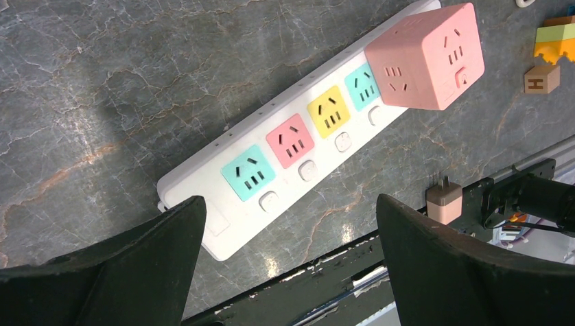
the power strip at (197, 182)/the spot at (242, 254) farther from lens = The spot at (242, 254)
d_depth(the spot at (439, 119), the spot at (36, 147)) = 0.168 metres
distance camera to the spot at (250, 198) = 0.233 metres
the spot at (521, 194) minus the spot at (114, 149) depth = 0.253 metres
